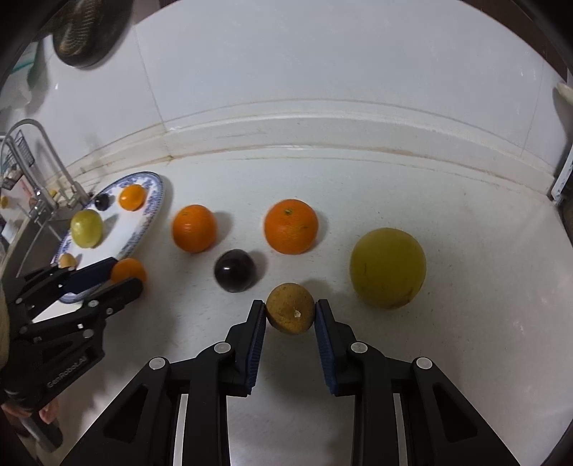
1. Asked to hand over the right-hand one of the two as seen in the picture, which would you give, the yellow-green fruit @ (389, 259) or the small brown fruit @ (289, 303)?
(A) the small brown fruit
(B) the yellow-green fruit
B
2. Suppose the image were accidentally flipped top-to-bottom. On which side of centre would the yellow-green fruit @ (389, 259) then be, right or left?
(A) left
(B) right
B
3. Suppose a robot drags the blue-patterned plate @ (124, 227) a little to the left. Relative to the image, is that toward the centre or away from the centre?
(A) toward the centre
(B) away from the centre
B
